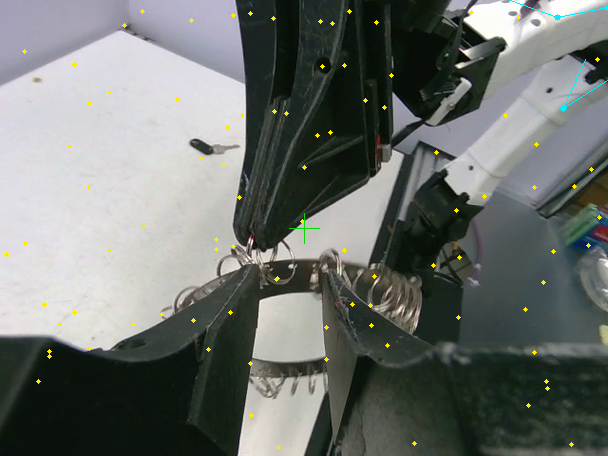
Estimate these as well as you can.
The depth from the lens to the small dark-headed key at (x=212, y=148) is 66.2 cm.
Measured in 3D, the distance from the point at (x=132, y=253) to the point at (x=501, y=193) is 73.0 cm.
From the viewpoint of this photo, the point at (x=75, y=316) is 43.5 cm away.
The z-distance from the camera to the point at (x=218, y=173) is 63.5 cm.
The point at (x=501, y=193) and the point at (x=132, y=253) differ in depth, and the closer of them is the point at (x=132, y=253).
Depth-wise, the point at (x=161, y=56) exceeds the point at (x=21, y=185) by 28.6 cm.
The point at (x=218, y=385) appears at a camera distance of 8.1 cm.
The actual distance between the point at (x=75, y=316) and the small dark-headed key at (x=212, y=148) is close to 35.3 cm.
